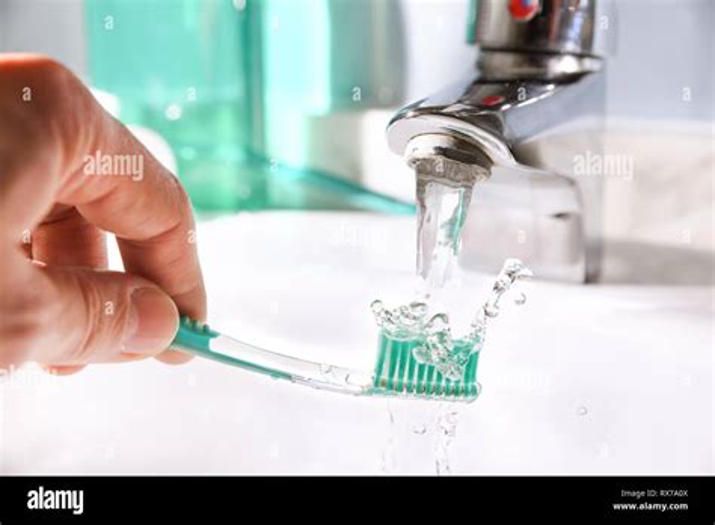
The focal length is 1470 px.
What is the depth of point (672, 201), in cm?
49.4
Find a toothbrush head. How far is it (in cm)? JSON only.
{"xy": [420, 373], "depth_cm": 40.2}
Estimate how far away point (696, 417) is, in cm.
44.0
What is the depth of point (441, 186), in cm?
39.6
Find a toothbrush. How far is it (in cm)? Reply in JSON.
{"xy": [335, 377], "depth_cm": 40.8}
